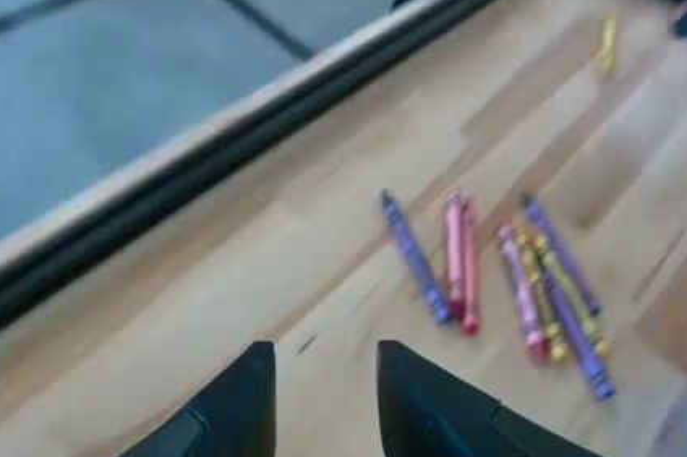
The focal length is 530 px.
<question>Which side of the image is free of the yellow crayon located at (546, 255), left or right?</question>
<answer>Left</answer>
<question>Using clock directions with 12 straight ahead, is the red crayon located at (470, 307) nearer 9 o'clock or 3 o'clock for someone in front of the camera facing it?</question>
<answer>9 o'clock</answer>
